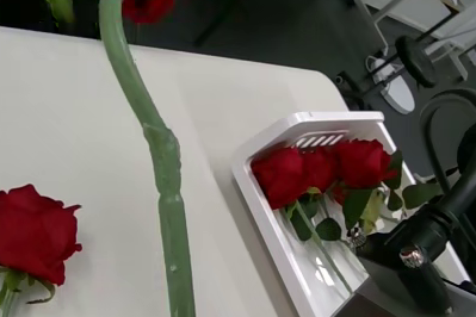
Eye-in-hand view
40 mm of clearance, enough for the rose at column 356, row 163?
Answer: No
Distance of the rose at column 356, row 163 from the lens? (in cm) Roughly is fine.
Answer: Around 63 cm
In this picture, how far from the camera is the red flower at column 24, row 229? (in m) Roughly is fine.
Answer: Around 0.35 m
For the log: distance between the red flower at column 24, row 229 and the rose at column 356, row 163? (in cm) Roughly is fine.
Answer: Around 43 cm
